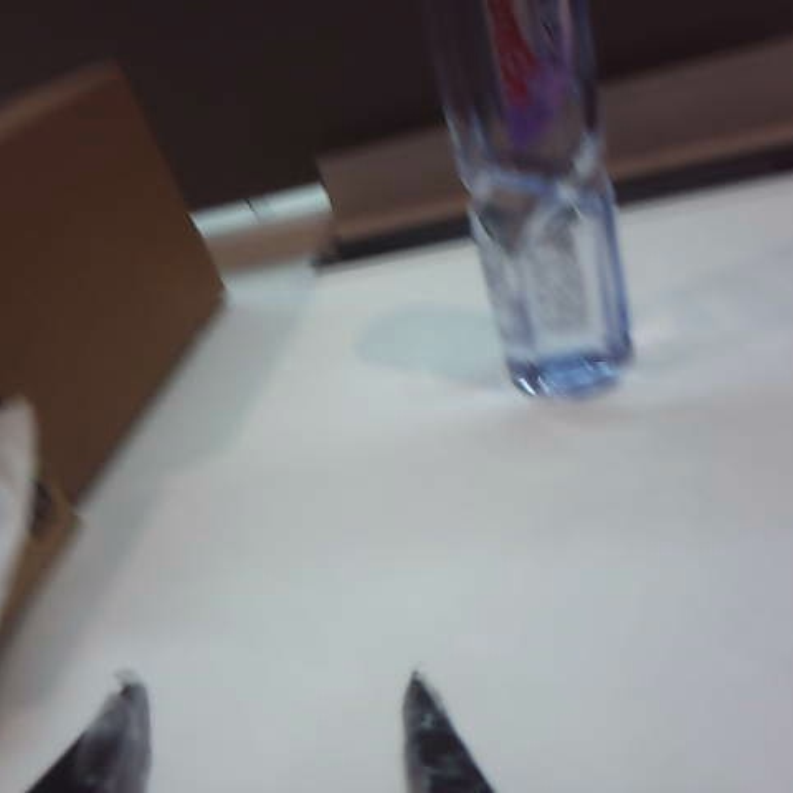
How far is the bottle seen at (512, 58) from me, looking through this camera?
Maybe 280 mm.
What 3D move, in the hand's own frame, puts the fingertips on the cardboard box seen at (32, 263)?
Move 168 mm left, 69 mm down and 314 mm forward.
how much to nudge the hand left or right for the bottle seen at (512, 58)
Best guess: 64 mm right.
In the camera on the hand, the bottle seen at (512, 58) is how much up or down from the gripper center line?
Just 42 mm up.
